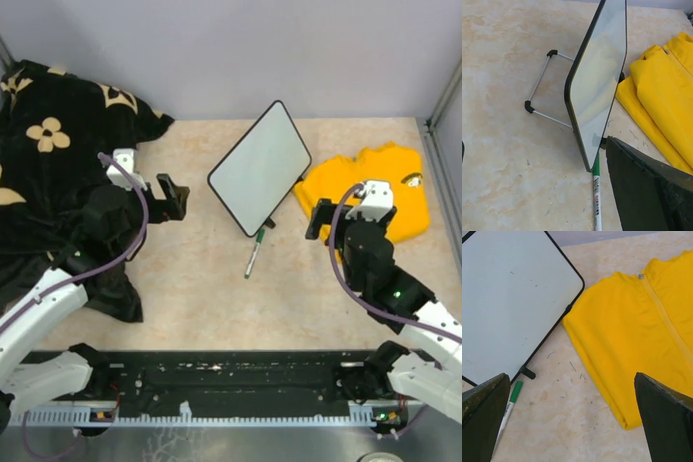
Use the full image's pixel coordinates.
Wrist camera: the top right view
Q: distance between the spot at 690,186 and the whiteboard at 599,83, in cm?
30.3
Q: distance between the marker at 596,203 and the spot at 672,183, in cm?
35.3
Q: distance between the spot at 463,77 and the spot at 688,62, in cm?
48.2
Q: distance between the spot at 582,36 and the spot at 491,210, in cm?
42.8
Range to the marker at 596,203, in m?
0.413
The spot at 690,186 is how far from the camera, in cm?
7.9
